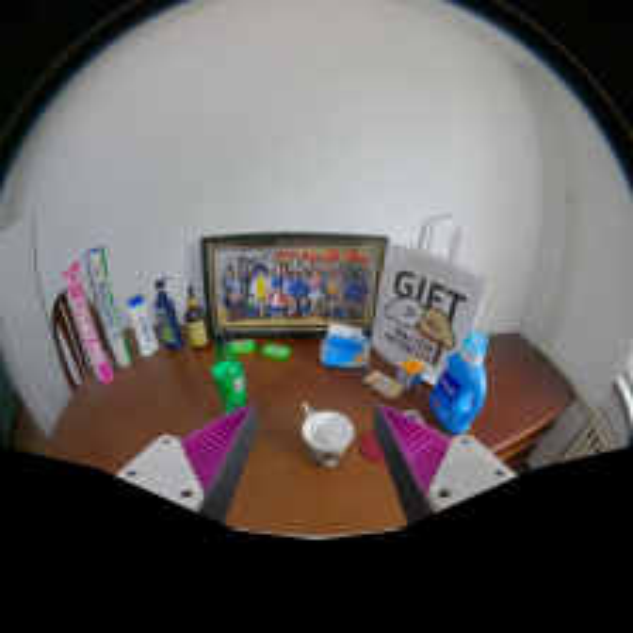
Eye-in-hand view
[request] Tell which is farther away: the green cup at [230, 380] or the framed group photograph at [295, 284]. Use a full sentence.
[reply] Out of the green cup at [230, 380] and the framed group photograph at [295, 284], the one further from the camera is the framed group photograph.
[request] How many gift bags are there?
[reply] There is one gift bag.
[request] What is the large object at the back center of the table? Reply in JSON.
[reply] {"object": "framed group photo"}
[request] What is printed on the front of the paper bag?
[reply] It has the word GIFT and two cartoon dogs printed on it.
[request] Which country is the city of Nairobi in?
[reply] Nairobi is in Kenya.
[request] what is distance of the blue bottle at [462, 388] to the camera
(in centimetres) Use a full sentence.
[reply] Looking through the camera, the blue bottle at [462, 388] is about 46.0 cm away.
